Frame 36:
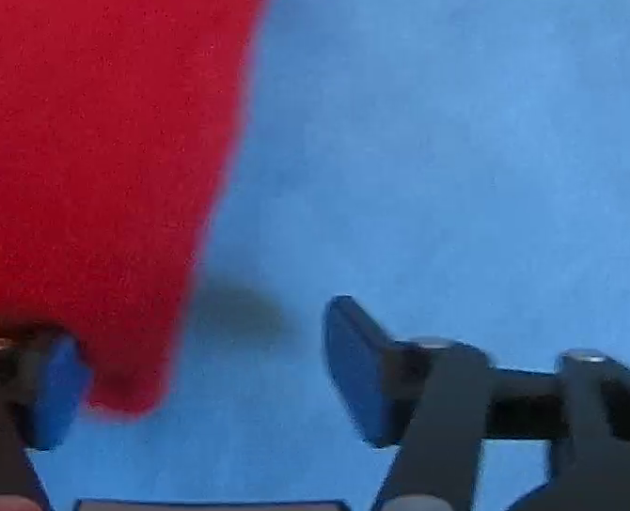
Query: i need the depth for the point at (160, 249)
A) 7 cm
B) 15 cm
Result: B)
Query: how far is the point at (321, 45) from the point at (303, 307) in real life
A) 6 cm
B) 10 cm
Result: B)
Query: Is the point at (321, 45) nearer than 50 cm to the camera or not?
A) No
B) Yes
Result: B)
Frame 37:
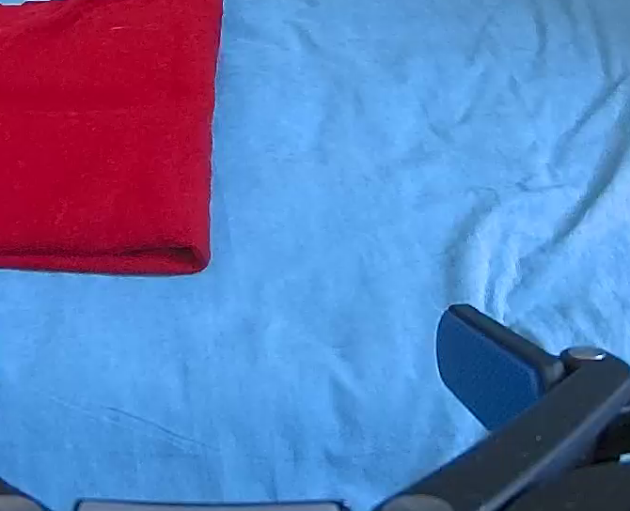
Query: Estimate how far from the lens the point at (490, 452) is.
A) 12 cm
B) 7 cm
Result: B)
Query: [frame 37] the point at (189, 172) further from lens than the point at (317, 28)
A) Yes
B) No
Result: B)
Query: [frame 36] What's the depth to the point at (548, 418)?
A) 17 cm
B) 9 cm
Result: B)
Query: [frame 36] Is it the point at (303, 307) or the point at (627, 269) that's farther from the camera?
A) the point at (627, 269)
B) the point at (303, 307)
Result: A)
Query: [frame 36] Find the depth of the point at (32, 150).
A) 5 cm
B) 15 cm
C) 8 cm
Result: B)
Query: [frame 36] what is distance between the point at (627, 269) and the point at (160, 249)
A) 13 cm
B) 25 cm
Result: A)
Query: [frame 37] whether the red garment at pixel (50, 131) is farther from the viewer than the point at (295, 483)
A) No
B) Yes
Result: B)
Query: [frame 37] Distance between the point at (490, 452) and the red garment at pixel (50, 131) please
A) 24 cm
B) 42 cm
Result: B)
